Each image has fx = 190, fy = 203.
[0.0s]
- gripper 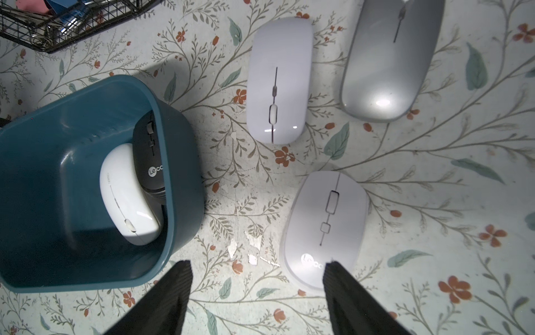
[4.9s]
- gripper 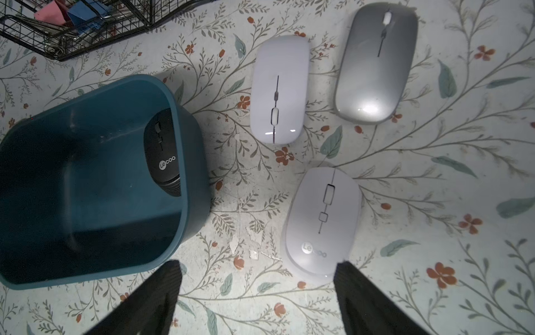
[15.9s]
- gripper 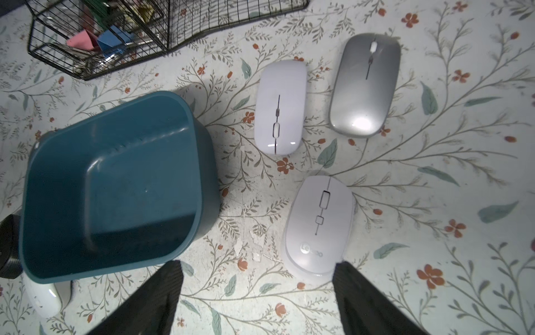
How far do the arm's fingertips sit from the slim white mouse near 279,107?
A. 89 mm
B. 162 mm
B.

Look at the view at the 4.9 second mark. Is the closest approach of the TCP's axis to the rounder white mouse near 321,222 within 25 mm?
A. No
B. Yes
A.

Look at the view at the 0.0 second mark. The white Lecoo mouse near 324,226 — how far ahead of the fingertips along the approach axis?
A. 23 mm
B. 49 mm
B.

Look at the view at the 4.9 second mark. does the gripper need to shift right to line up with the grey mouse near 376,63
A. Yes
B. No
A.

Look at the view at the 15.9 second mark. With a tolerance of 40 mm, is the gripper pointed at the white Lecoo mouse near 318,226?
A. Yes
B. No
B.

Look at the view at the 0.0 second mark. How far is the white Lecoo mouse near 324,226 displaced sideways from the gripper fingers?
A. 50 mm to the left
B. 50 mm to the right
B.

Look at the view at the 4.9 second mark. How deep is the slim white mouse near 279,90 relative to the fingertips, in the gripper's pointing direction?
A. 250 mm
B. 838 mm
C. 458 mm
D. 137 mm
D.

